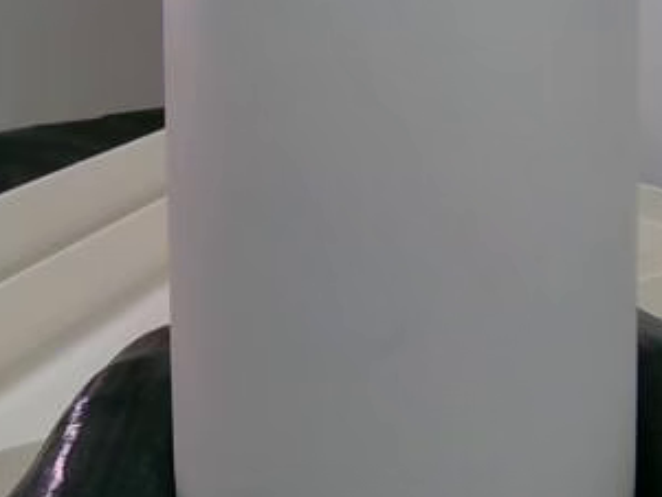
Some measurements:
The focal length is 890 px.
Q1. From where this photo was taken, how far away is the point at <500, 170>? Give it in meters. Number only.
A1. 0.059

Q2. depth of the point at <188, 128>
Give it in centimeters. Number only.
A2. 6.4

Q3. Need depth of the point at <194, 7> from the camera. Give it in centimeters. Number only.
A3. 6.2

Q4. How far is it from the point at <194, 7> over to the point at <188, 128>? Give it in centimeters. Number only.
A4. 0.8

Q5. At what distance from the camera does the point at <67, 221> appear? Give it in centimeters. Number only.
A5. 38.2

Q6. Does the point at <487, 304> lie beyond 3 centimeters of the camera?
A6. Yes.

